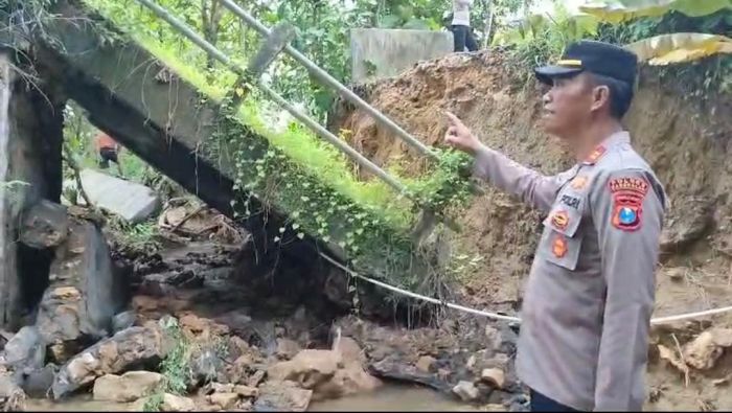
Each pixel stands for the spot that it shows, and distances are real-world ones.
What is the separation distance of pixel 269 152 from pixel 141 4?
1.21m

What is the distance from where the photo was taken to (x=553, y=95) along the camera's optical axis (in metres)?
2.31

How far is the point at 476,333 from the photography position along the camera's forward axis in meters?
5.04

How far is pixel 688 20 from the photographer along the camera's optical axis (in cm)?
541

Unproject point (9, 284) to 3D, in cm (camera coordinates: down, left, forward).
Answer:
(50, 228, 543)

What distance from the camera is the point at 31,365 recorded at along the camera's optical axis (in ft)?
15.6

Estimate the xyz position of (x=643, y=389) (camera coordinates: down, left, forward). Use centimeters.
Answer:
(43, -66, 201)

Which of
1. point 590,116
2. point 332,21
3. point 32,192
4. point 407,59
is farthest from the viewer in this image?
point 332,21

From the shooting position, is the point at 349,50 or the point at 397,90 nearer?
the point at 397,90

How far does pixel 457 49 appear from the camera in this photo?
776 centimetres

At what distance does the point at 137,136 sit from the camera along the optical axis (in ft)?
19.3

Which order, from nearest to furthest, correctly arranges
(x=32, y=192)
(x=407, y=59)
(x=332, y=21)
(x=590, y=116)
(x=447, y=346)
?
(x=590, y=116) < (x=447, y=346) < (x=32, y=192) < (x=407, y=59) < (x=332, y=21)

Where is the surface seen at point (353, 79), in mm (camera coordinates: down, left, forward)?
(-1104, 105, 7410)

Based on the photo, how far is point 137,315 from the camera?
19.5 feet

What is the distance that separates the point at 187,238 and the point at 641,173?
7796 mm

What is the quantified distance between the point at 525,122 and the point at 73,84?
3.11 m

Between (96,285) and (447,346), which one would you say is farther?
(96,285)

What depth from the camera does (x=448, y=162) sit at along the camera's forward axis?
4602mm

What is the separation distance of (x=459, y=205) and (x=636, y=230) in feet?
9.43

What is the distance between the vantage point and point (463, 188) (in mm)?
4637

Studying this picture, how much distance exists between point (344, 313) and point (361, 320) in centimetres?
36

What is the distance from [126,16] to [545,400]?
4088 mm

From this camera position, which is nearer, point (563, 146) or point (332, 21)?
point (563, 146)
